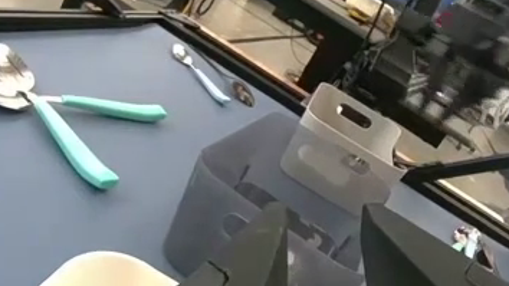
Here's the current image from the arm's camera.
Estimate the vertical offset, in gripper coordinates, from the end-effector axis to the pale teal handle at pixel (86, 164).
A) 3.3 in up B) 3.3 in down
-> B
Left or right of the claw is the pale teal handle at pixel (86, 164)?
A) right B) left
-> B
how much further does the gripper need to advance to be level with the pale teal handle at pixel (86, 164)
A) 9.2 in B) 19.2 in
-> A
